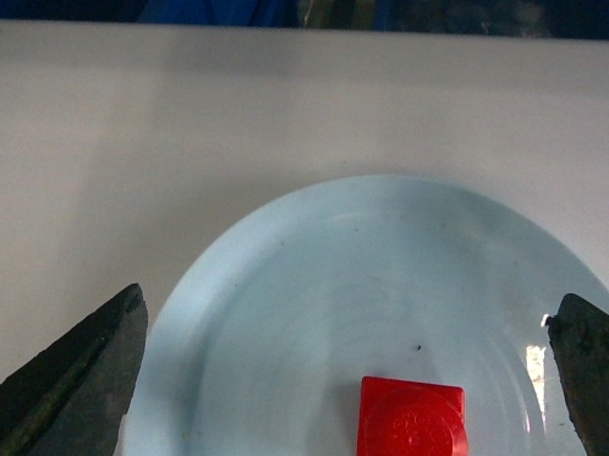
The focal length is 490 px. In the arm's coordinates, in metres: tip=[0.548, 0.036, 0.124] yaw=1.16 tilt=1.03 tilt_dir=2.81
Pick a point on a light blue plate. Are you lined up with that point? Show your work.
Light blue plate: pixel (400, 278)
Going straight down, the gripper lands at: (360, 368)
Error right in the image ≈ 0.018 m
Error up in the image ≈ 0.035 m
Image right, in the arm's axes = (cos(yaw), sin(yaw)) = (cos(1.16), sin(1.16)) = (0.399, 0.917)
Image up, in the arm's axes = (-sin(yaw), cos(yaw)) = (-0.917, 0.399)
Move = error right × image right + error up × image up = 0.018 × (0.399, 0.917) + 0.035 × (-0.917, 0.399) = (-0.025, 0.030) m
Target = tip + move = (0.548, 0.036) + (-0.025, 0.030) = (0.523, 0.066) m
Distance to move = √((-0.025)² + 0.030²) = 0.039 m
Lined up (within 0.02 m)? 0.039 ≥ 0.02, so no
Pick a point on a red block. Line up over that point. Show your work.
Red block: pixel (411, 422)
Going straight down, the gripper lands at: (360, 368)
Error right in the image ≈ 0.016 m
Error up in the image ≈ -0.020 m
Image right, in the arm's axes = (cos(yaw), sin(yaw)) = (cos(1.16), sin(1.16)) = (0.399, 0.917)
Image up, in the arm's axes = (-sin(yaw), cos(yaw)) = (-0.917, 0.399)
Move = error right × image right + error up × image up = 0.016 × (0.399, 0.917) + (-0.020) × (-0.917, 0.399) = (0.025, 0.007) m
Target = tip + move = (0.548, 0.036) + (0.025, 0.007) = (0.573, 0.043) m
Distance to move = √(0.025² + 0.007²) = 0.026 m
Lined up before the move (within 0.02 m)? 0.026 ≥ 0.02, so no
